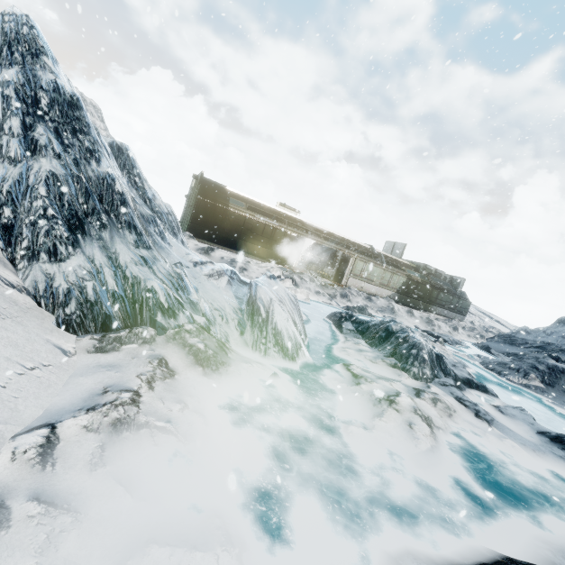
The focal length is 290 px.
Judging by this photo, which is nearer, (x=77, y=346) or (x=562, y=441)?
(x=77, y=346)

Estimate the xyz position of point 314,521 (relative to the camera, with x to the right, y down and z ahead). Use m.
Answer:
(0.33, 2.50, 3.03)

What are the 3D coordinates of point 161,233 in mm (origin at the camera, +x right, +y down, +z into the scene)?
(-3309, -1337, 7920)

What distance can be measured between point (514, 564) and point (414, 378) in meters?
5.56

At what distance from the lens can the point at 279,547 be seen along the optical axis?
2.63m

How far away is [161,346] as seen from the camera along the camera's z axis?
4.65m

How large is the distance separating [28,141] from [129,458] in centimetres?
601

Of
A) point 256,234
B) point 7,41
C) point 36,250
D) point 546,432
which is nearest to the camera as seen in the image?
point 36,250

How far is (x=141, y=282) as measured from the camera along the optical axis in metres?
5.19

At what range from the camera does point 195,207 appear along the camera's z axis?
65.1ft

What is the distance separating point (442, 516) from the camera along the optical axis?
3.69 m

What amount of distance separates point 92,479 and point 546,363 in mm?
18944

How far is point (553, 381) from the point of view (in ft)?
44.3

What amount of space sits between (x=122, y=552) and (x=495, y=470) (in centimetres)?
609

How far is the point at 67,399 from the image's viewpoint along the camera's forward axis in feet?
10.3

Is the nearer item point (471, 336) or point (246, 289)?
point (246, 289)

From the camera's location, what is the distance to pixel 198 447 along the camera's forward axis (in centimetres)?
329

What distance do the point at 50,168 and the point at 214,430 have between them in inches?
216

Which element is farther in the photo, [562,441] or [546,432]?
[546,432]

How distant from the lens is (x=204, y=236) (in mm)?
20497

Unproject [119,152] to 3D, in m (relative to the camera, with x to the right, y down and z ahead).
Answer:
(-5.18, -4.13, 9.17)

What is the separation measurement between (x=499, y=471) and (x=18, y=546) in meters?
6.79

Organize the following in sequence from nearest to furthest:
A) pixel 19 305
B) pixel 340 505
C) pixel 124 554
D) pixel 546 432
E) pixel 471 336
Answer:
pixel 124 554
pixel 340 505
pixel 19 305
pixel 546 432
pixel 471 336
